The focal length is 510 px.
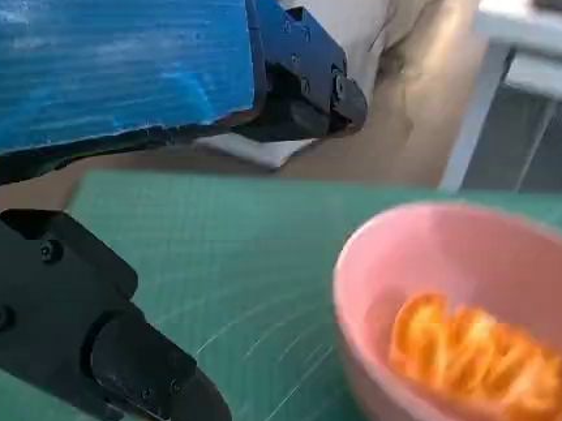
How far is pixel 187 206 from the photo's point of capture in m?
0.500

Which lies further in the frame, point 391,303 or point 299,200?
point 299,200

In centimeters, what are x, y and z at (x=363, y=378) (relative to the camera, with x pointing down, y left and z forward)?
(8.8, -4.3, 27.0)

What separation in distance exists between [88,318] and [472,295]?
1.166ft

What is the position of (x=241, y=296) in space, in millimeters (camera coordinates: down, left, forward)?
(69, 32, 413)

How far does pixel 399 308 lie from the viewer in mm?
372

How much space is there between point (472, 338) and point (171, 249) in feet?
0.832

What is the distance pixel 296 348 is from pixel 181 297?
0.327 feet

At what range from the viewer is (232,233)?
18.66 inches

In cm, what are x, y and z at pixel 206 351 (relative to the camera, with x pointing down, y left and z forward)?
(10.1, 5.4, 36.7)

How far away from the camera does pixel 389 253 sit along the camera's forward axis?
36.9cm

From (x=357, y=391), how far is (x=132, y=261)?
23.0cm

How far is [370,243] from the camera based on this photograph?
35.3 centimetres

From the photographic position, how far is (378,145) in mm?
1885

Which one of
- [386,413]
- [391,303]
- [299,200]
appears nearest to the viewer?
[386,413]

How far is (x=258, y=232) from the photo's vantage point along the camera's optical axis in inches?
18.87

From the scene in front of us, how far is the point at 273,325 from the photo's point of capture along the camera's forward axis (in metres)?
0.393

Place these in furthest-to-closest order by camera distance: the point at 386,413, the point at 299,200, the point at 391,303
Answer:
1. the point at 299,200
2. the point at 391,303
3. the point at 386,413

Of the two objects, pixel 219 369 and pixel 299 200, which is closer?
pixel 219 369

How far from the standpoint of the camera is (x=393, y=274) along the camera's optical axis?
14.70 inches

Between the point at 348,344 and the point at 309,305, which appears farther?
the point at 309,305

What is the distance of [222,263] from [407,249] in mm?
157

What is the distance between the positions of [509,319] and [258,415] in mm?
195
